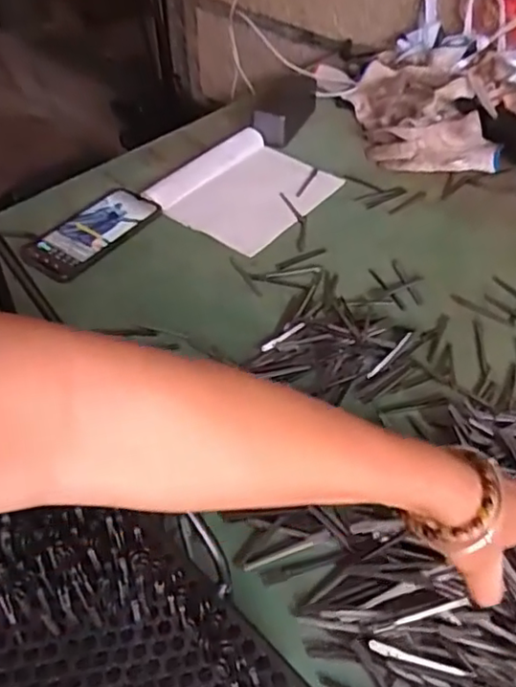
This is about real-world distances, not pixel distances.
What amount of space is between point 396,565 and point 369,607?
0.108ft

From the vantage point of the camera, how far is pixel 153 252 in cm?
69.8

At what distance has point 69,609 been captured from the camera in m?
0.354

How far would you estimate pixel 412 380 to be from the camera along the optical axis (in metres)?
0.559

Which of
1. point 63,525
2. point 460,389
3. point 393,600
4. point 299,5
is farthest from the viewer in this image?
point 299,5

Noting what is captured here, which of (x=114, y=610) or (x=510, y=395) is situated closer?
(x=114, y=610)

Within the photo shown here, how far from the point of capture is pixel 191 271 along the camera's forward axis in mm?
668

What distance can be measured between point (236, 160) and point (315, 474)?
0.599 metres

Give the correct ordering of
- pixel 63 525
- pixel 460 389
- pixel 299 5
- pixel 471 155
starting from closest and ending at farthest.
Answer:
1. pixel 63 525
2. pixel 460 389
3. pixel 471 155
4. pixel 299 5

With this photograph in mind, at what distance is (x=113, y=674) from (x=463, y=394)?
0.360m

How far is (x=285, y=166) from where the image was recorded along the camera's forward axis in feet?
2.635

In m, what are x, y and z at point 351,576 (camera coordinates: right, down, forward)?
(0.066, 0.163, 0.431)

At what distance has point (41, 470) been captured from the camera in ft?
0.766

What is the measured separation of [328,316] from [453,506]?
0.311 meters

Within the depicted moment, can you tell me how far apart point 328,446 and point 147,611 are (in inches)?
6.26

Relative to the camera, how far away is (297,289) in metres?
0.646

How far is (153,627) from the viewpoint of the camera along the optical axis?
35.4cm

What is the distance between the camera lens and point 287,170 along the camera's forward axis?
794 mm

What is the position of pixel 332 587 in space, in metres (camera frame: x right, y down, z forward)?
(0.052, 0.171, 0.430)

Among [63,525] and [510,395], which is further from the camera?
[510,395]

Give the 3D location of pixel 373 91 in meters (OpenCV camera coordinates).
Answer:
(0.172, -0.375, 0.888)

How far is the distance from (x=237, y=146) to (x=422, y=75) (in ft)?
0.960

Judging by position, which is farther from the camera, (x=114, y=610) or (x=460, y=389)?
(x=460, y=389)
